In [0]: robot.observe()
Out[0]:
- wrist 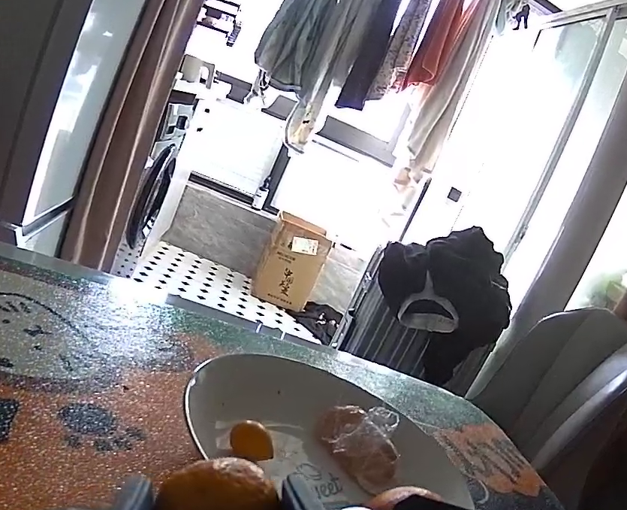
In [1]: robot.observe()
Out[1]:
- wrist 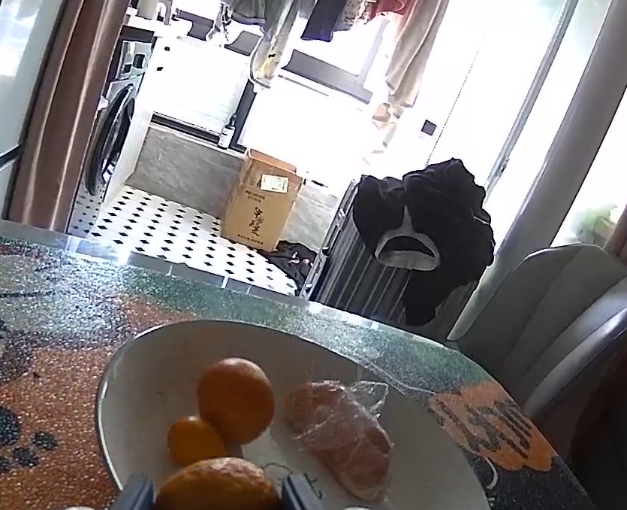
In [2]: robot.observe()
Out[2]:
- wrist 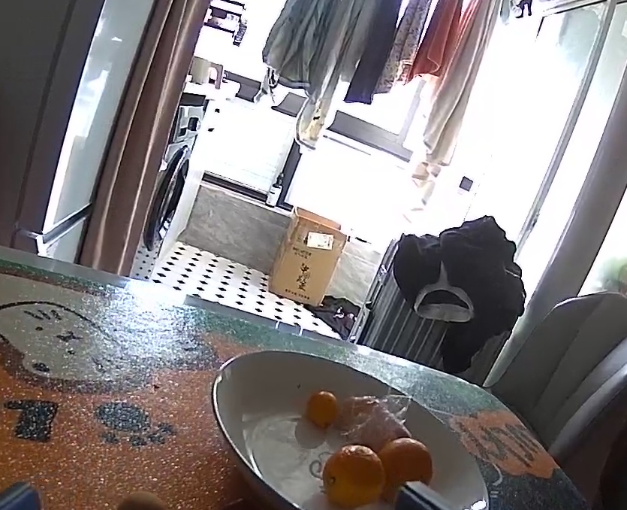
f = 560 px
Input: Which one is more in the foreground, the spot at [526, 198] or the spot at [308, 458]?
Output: The spot at [308, 458]
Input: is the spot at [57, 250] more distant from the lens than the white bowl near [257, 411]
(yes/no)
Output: Yes
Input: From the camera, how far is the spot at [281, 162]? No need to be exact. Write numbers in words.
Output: Three hundred twelve centimetres
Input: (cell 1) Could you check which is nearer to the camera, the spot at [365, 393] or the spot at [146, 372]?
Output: The spot at [146, 372]
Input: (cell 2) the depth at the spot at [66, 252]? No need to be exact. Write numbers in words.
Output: One hundred fifteen centimetres
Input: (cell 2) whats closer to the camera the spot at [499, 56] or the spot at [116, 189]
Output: The spot at [116, 189]
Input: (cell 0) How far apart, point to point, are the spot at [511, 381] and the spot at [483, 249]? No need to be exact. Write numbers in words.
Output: Forty centimetres
